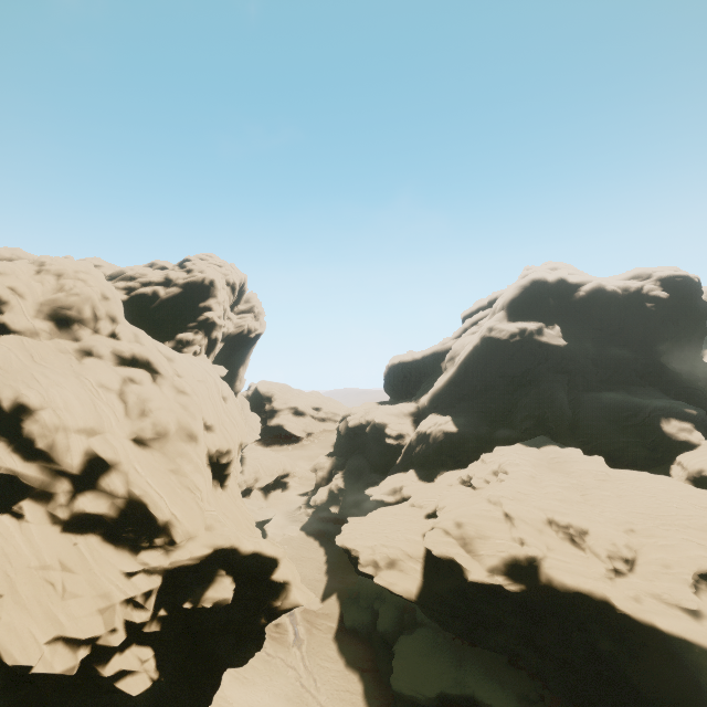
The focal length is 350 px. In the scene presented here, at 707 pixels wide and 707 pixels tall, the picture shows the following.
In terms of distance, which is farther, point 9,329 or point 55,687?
point 9,329

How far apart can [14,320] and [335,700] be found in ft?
154

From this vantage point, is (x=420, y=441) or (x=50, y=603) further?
(x=420, y=441)

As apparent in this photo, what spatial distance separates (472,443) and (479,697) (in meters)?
30.0

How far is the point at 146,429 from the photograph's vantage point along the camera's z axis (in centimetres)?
2655

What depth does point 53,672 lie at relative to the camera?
16.0 m

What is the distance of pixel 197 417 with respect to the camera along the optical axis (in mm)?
29422

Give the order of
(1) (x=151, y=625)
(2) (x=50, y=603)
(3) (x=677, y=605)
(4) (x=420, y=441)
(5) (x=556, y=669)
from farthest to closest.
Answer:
(4) (x=420, y=441) > (5) (x=556, y=669) > (3) (x=677, y=605) > (1) (x=151, y=625) > (2) (x=50, y=603)

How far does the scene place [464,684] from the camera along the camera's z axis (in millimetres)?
31984

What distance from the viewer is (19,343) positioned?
27.8 metres

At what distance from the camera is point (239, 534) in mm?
23891

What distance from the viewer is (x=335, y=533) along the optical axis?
58.9 m

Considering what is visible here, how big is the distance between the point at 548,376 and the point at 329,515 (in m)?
44.5

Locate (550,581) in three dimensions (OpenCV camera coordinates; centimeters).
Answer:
(1507, 1743, 2702)

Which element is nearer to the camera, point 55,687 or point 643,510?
point 55,687

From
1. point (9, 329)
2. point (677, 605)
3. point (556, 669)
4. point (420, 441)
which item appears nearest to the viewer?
point (677, 605)

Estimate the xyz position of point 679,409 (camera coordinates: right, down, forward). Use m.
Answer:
(44.93, 7.68, 48.66)

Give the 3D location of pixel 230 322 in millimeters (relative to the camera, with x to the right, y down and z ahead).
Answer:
(-21026, -5374, 60344)

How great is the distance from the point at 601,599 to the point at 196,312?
5264 centimetres

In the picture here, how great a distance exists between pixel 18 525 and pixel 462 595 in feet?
103

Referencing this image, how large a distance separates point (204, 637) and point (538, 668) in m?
26.4

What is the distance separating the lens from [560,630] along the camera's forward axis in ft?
86.8

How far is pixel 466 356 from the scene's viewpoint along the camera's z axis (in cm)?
6669
